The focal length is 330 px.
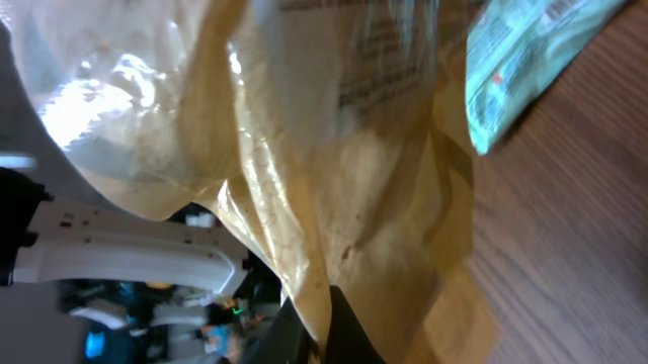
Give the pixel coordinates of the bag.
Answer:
(334, 152)

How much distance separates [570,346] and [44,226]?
0.396 meters

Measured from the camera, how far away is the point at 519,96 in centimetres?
21.6

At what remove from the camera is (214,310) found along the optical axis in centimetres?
138.6

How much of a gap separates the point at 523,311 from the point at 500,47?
7.24 inches

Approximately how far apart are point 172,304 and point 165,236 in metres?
1.161

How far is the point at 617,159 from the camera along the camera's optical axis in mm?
183

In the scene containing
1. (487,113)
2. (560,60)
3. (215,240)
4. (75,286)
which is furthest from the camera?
(75,286)

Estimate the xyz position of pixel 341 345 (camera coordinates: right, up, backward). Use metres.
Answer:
(0.004, -0.030, -0.060)

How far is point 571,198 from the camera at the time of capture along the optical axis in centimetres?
20.4

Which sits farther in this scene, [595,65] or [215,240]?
[215,240]

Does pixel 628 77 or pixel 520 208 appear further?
pixel 520 208

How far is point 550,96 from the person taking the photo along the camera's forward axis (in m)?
0.218

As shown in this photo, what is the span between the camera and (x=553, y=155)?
21.5 centimetres

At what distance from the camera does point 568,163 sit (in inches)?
8.12

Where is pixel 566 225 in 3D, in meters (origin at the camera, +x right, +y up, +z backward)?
(0.156, -0.029, -0.206)

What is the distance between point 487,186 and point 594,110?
3.45 inches

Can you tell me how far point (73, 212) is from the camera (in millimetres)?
293
